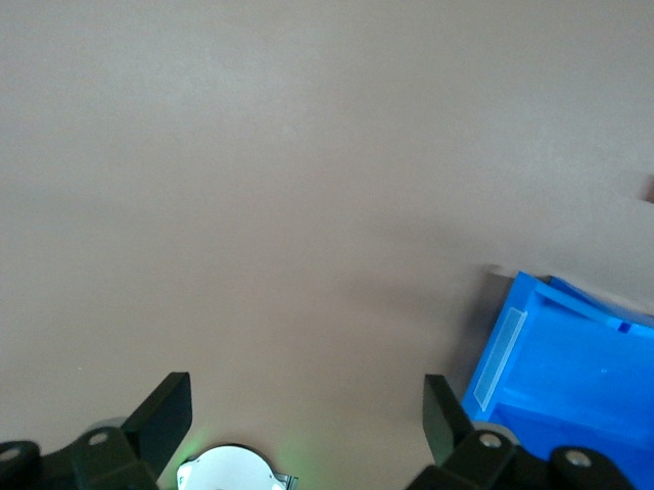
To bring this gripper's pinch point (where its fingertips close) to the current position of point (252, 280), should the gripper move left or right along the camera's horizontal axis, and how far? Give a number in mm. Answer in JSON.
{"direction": "left", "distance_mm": 104}

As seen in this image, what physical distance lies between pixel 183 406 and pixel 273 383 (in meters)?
0.511

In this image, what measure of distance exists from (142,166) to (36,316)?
0.997 feet

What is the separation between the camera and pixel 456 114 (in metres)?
0.524

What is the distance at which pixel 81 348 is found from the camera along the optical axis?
62.7 cm

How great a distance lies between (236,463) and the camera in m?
0.652

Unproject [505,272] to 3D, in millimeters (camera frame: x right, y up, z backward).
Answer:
(256, -33, -576)

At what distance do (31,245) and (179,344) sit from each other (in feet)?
0.864

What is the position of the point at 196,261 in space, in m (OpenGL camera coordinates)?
(-0.197, -0.018, -0.585)

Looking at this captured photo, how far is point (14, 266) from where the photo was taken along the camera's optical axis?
0.596 meters

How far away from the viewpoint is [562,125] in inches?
20.59

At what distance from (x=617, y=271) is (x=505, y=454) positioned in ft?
1.978

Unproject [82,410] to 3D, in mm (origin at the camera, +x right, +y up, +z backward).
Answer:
(-414, -270, -656)

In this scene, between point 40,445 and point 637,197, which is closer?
point 637,197

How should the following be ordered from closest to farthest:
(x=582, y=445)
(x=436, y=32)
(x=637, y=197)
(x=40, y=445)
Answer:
1. (x=436, y=32)
2. (x=637, y=197)
3. (x=582, y=445)
4. (x=40, y=445)

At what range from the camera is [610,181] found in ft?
1.769

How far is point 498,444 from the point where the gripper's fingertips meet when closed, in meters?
0.083

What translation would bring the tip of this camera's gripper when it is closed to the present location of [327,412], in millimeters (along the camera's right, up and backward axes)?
(6, -204, -479)

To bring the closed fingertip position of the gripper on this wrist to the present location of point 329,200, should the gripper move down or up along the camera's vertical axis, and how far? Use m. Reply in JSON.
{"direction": "up", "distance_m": 0.131}

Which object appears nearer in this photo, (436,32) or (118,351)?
(436,32)

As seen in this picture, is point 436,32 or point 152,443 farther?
point 436,32

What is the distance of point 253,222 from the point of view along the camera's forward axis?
22.35 inches

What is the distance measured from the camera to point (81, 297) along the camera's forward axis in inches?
23.82

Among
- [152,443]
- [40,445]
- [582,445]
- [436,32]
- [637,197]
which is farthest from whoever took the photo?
[40,445]

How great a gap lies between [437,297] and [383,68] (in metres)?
0.329

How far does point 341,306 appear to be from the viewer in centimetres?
59.6

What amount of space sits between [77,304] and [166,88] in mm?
357
